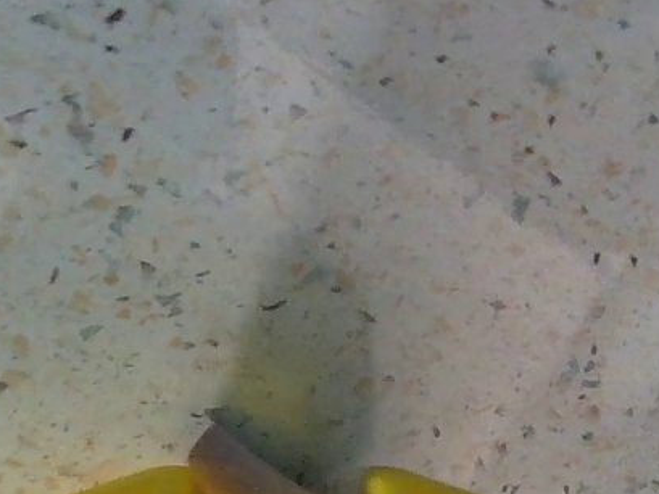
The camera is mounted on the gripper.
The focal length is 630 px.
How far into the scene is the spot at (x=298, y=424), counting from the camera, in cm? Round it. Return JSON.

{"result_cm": 9}

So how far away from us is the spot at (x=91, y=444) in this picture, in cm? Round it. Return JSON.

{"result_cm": 8}

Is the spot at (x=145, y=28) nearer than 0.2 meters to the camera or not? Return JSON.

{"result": true}

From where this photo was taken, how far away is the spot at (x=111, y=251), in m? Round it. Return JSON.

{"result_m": 0.08}

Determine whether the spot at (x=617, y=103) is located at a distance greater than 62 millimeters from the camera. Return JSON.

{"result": true}

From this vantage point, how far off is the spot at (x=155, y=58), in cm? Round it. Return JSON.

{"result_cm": 7}

